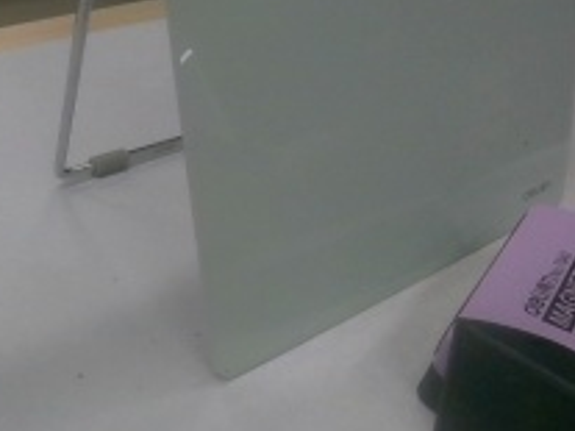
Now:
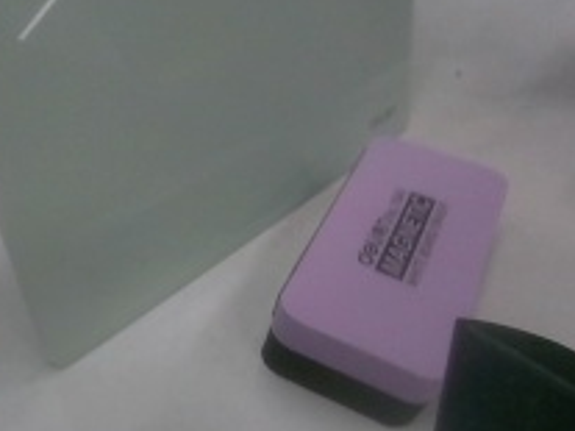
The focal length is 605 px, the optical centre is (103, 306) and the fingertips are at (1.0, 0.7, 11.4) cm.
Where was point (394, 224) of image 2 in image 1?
[560, 282]
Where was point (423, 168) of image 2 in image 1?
out of view
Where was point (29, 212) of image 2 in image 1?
[224, 230]
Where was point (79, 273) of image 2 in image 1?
[255, 293]
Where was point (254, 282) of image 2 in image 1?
[409, 325]
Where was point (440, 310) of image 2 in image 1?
out of view
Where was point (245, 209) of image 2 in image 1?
[402, 259]
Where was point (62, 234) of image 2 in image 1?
[247, 254]
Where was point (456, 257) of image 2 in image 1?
out of view
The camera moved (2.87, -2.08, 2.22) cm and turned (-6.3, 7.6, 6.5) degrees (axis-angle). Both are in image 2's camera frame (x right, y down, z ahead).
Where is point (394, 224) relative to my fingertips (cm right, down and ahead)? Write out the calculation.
In image 1: (560, 282)
Lens distortion: small
Without the rotation = (560, 282) rotated by (6.3, -7.6, -6.5) degrees = (442, 176)
Shift in x = 442 - 394 = 48 px
Pixels from centre = 442 - 103 = 339 px
Depth = (focal length * move right - pixels from centre * move ahead) / shift = (605 * 2.87 - 339 * 2.22) / 48 = (1736.35 - 752.58) / 48 = 983.77 / 48 = 20.5 cm
Right of the camera = (x - centre x) * depth / focal length = (394 - 103) * 20.5 / 605 = 9.9 cm
Down from the camera = (y - centre y) * depth / focal length = (224 - 306) * 20.5 / 605 = -2.8 cm
From the fingertips = (right, down, depth) - fingertips = (9.9, -2.8, 20.5) - (1.0, 0.7, 11.4) = (8.9, -3.5, 9.1) cm
Would the fingertips close on that exact spot? no
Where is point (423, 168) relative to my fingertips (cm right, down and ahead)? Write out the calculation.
In image 1: out of view, so can't triangulate
Estimated depth ~ 22.0 cm
Right of the camera = (x - centre x) * depth / focal length = (423 - 103) * 22.0 / 605 = 11.6 cm
Down from the camera = (y - centre y) * depth / focal length = (168 - 306) * 22.0 / 605 = -5.0 cm
From the fingertips = (right, down, depth) - fingertips = (11.6, -5.0, 22.0) - (1.0, 0.7, 11.4) = (10.6, -5.7, 10.6) cm
Would the fingertips close on that exact spot? no
